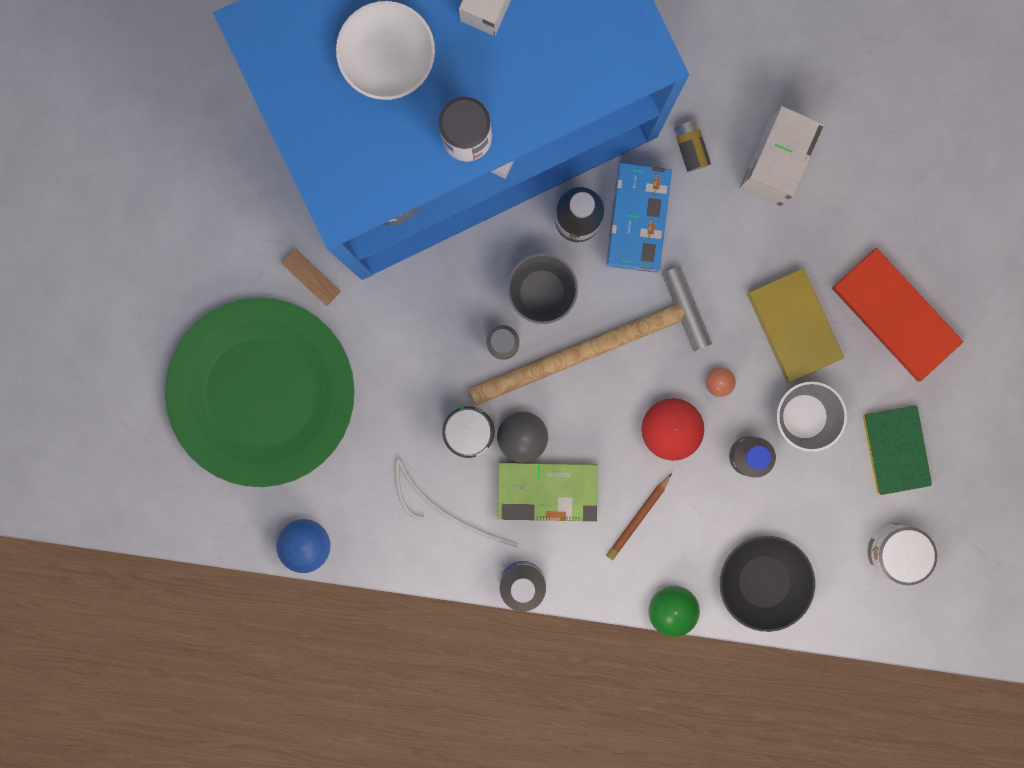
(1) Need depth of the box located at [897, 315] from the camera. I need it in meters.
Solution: Maybe 3.22 m.
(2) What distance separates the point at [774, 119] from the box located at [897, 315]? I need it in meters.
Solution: I'd say 0.31 m.
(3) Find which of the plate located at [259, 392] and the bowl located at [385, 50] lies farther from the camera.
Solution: The plate is the farther one.
